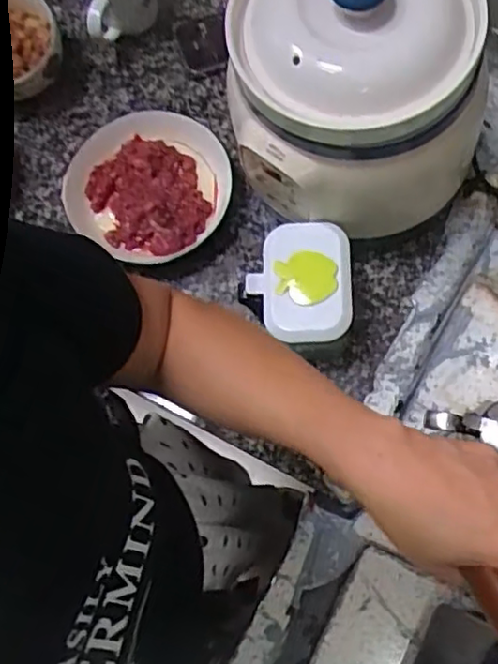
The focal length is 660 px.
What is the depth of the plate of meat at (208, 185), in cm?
70.0
